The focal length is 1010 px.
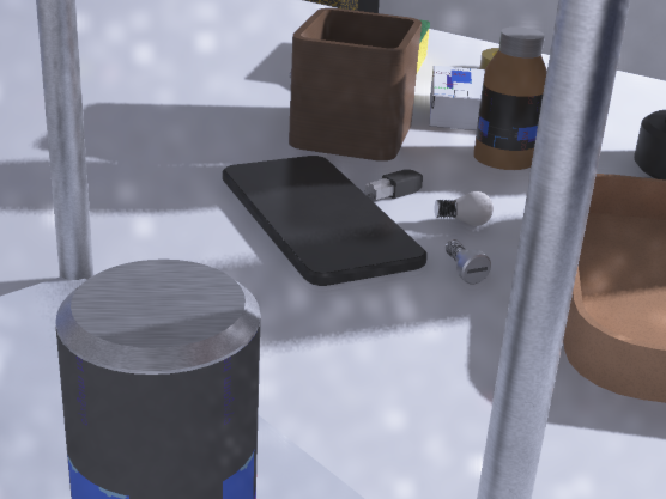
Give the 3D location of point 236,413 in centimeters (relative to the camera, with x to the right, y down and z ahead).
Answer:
(-2.5, 4.3, 26.3)

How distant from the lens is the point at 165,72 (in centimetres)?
86.4

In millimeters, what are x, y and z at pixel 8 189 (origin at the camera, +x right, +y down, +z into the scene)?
(-206, -38, 644)

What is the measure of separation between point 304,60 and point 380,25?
94mm

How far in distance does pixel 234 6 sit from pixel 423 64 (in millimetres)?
247

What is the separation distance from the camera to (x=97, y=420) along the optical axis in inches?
10.01

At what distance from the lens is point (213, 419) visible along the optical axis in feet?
0.844

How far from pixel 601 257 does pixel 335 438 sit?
0.784ft

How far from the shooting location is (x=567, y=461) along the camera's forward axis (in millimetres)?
436

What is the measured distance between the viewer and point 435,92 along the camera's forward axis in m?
0.778

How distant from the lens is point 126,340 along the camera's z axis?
0.812ft

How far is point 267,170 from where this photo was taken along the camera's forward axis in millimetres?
673

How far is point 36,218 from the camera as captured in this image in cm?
61.1

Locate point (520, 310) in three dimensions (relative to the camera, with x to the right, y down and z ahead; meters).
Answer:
(0.055, 0.018, 0.294)

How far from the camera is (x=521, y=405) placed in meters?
0.306

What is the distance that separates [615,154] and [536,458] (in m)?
0.482
